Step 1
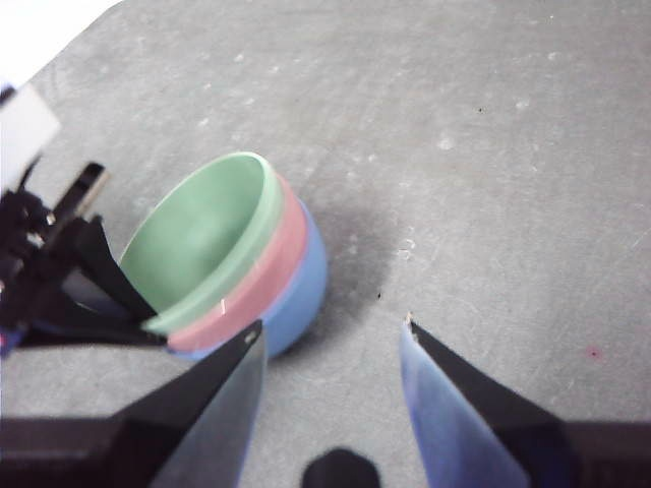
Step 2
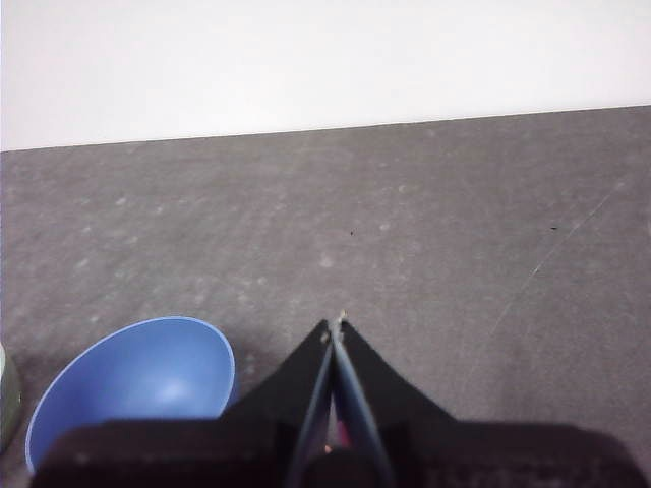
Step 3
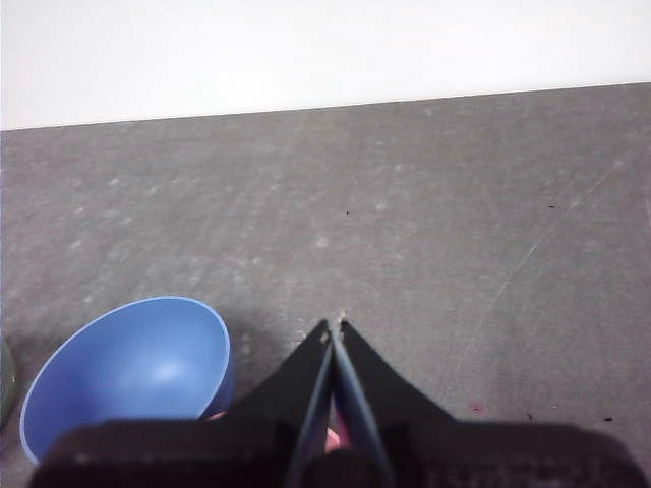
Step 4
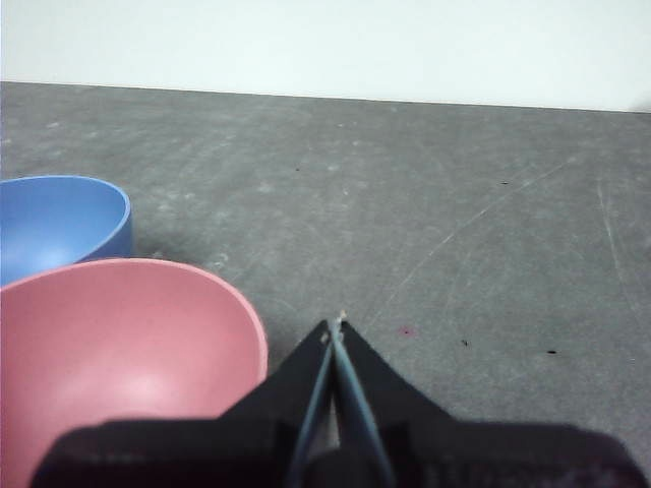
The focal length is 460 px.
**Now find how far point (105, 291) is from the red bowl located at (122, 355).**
0.037 m

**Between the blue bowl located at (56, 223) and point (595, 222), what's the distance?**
0.458 m

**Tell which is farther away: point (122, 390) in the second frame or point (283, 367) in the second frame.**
point (122, 390) in the second frame

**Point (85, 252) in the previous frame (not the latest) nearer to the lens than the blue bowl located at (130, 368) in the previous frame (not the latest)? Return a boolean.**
false

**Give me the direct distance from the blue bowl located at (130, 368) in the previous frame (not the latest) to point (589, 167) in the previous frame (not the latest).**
0.547 m

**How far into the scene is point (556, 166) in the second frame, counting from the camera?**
0.612 m

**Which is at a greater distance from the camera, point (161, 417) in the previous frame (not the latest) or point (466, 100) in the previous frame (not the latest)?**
point (466, 100) in the previous frame (not the latest)

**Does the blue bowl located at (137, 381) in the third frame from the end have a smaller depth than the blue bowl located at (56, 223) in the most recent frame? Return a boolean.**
false

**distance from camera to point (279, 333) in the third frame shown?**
0.433 m

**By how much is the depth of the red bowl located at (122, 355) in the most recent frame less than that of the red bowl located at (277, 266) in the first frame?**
0.040 m

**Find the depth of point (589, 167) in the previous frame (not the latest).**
0.557 m

